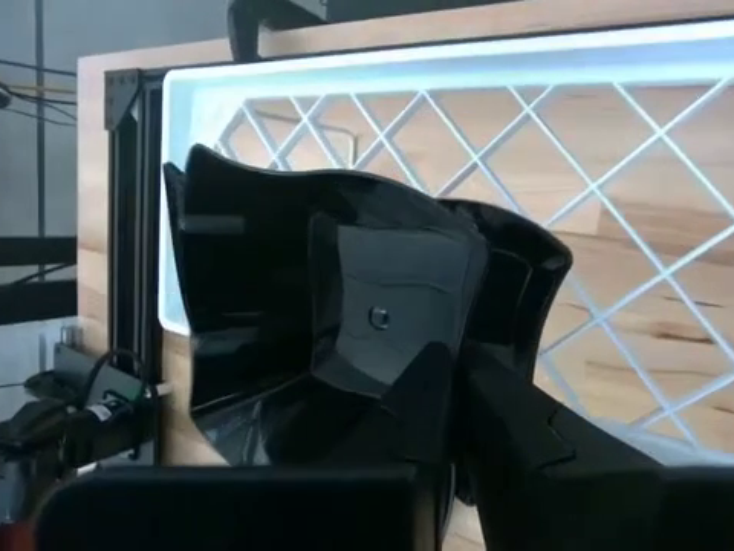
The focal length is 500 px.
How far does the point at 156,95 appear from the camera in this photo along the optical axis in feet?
1.686

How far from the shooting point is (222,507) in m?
0.037

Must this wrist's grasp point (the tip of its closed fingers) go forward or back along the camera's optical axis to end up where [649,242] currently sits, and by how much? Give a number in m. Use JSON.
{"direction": "forward", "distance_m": 0.165}

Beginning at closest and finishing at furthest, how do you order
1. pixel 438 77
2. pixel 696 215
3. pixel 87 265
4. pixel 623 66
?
pixel 623 66 < pixel 438 77 < pixel 696 215 < pixel 87 265

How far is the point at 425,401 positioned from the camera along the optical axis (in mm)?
76

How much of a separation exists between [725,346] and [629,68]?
187 millimetres

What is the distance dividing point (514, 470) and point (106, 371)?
23.56 inches

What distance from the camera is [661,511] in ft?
0.113

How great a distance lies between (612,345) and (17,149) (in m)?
2.933

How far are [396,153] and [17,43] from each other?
266.9cm

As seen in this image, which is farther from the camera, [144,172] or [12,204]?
[12,204]

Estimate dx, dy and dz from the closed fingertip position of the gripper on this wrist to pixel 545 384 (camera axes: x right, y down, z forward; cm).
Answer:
(9.7, 5.2, 20.7)

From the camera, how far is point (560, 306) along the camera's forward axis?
1.002 feet

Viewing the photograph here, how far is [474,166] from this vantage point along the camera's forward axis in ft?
1.088

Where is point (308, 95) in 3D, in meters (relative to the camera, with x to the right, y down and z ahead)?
(-0.027, -0.083, 0.231)

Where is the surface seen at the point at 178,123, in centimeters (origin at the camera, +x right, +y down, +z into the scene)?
(-10.1, -8.2, 27.5)

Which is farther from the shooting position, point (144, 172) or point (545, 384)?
point (144, 172)

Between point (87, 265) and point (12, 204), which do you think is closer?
point (87, 265)

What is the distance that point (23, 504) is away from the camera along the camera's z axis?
0.466 meters

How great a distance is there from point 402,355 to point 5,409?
52.6cm

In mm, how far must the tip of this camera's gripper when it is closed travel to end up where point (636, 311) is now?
221

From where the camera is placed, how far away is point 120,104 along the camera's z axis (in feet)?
1.771

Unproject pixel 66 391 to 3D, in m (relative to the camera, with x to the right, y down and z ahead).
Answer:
(-0.346, 0.134, 0.599)

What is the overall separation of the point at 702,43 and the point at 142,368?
1.846 ft

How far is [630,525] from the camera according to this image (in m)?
0.038

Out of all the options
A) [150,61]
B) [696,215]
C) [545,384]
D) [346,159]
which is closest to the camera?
[696,215]

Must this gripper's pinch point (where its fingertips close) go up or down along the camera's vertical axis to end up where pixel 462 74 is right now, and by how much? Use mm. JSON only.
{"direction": "up", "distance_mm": 93}
